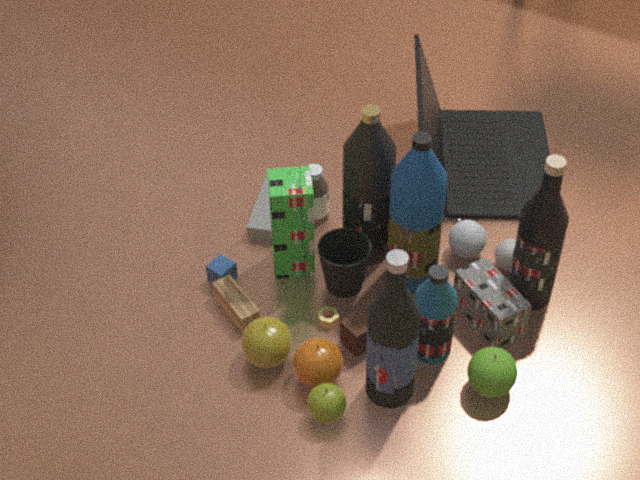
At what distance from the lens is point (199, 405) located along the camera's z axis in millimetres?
1514

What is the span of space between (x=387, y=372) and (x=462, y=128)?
698 mm

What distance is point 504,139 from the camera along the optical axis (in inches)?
76.30

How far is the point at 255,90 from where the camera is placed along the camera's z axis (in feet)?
6.835

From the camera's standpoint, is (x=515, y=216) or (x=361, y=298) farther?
(x=515, y=216)

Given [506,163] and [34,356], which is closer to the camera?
[34,356]

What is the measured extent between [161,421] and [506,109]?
3.263 ft

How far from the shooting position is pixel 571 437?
1464 millimetres

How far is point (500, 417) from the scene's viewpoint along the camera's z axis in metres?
1.491

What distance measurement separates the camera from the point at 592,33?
2217mm

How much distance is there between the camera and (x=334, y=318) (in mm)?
1612

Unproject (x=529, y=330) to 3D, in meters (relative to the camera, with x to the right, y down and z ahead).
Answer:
(0.348, 0.150, 1.610)

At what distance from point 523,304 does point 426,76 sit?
545mm

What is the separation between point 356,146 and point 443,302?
0.289 meters

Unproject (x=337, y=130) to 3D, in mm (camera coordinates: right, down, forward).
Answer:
(36, -224, 1984)

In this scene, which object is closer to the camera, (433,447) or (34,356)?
(433,447)

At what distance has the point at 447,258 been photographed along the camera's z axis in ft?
5.669
